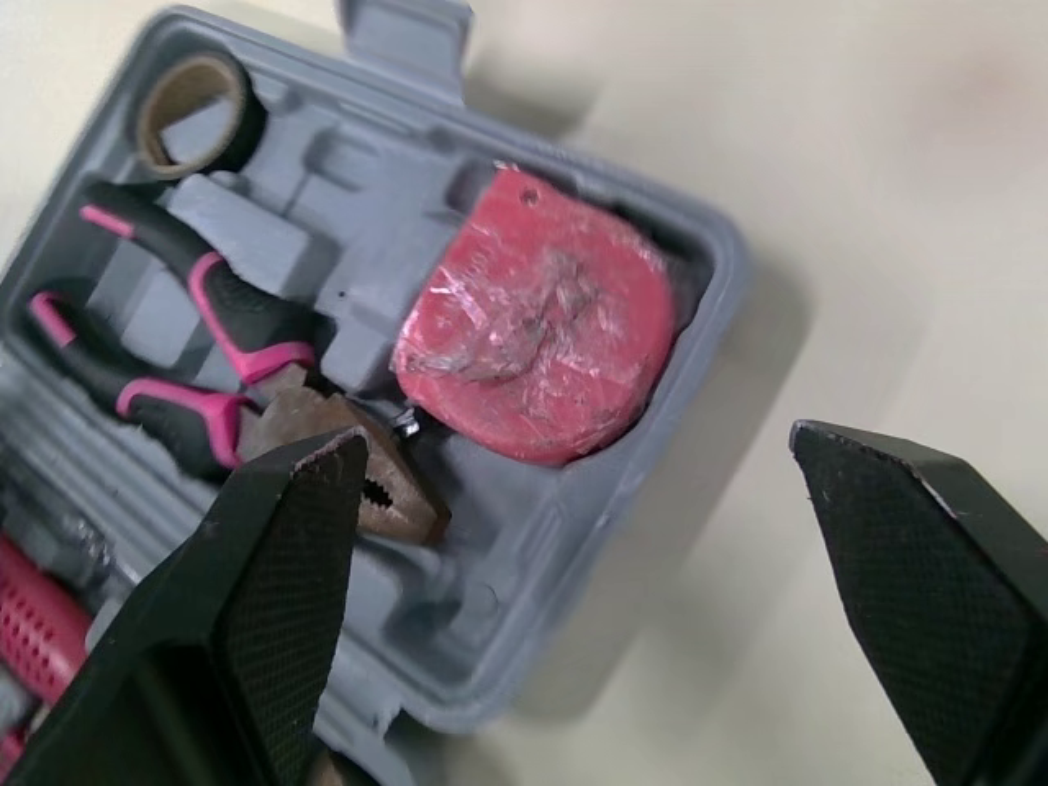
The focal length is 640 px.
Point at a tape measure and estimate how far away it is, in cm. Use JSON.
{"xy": [537, 315], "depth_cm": 12.8}
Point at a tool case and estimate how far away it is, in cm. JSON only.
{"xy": [524, 606], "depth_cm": 12.5}
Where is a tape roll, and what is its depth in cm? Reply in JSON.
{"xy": [189, 113], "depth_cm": 19.7}
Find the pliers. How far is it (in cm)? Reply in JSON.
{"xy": [225, 307], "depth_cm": 16.6}
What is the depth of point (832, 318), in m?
0.123
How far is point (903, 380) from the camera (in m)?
0.118
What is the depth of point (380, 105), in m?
0.158
